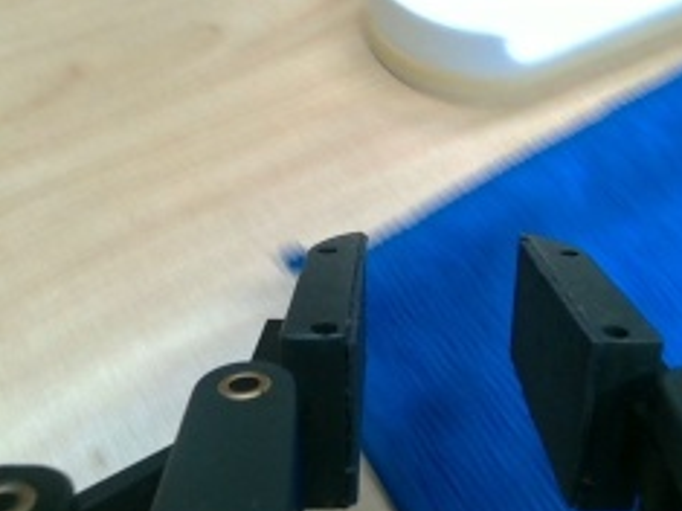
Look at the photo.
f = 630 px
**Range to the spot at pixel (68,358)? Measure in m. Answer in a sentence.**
The camera sees the spot at pixel (68,358) at a depth of 0.141 m.

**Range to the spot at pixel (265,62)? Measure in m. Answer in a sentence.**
The camera sees the spot at pixel (265,62) at a depth of 0.192 m.

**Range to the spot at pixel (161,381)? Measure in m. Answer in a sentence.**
The camera sees the spot at pixel (161,381) at a depth of 0.138 m.

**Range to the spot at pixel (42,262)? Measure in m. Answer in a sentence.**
The camera sees the spot at pixel (42,262) at a depth of 0.154 m.

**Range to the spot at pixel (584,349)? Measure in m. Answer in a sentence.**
The camera sees the spot at pixel (584,349) at a depth of 0.074 m.

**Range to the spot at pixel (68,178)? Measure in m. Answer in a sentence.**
The camera sees the spot at pixel (68,178) at a depth of 0.168 m.

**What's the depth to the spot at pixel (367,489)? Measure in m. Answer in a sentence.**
The distance from the camera to the spot at pixel (367,489) is 0.126 m.

